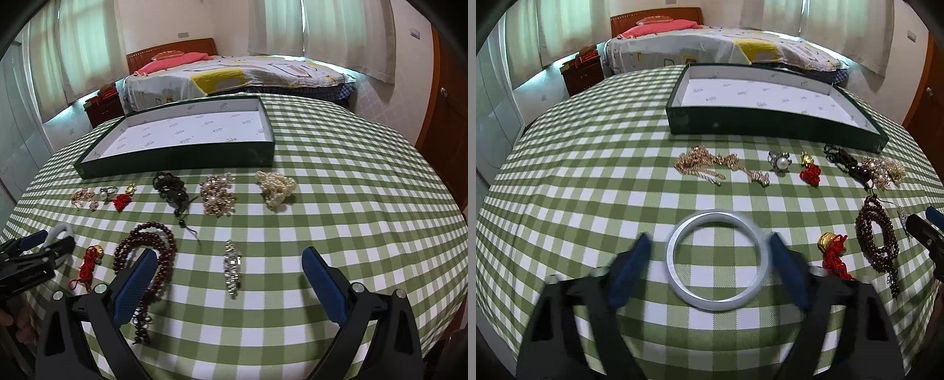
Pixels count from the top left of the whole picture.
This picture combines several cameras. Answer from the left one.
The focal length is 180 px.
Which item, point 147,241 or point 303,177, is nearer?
point 147,241

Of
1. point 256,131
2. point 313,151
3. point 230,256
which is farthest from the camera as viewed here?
point 256,131

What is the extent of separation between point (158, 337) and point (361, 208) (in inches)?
8.91

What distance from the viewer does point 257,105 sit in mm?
339

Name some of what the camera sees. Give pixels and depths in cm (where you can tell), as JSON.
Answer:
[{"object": "small sparkly brooch", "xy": [232, 267], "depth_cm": 13.4}, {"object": "dark red bead string", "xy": [167, 254]}]

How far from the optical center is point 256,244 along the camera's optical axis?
0.146 m

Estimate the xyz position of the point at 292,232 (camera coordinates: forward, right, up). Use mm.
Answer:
(150, 57, -28)

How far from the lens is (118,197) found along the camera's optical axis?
0.191 m

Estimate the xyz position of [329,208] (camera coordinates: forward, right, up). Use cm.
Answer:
(16.3, 10.4, -0.8)

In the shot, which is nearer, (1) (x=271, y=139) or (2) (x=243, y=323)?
(2) (x=243, y=323)

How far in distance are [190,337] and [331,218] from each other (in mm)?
161

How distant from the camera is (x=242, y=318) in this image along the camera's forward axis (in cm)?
10.5

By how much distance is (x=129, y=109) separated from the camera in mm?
1915

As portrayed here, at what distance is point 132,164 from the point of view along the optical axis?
220mm

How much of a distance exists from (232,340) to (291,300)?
5.1 centimetres

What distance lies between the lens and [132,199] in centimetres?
19.7

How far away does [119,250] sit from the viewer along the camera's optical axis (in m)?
0.139

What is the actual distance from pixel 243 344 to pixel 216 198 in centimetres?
12.9
